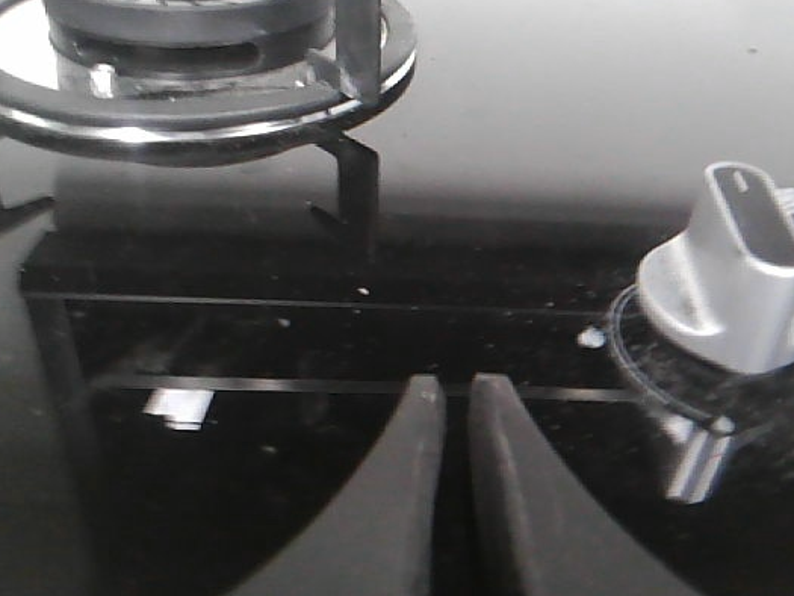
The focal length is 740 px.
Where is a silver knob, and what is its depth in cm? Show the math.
Location: (726, 289)
Endpoints: (692, 352), (789, 214)
Apparent size = √((789 - 692)² + (352 - 214)²) = 169 px
Real size ≈ 3.7 cm
Depth = focal length × real size / apparent size = 740 × 3.7 / 169 = 16.2 cm
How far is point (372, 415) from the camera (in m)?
0.167
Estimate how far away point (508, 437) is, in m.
0.089
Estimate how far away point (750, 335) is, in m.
0.161
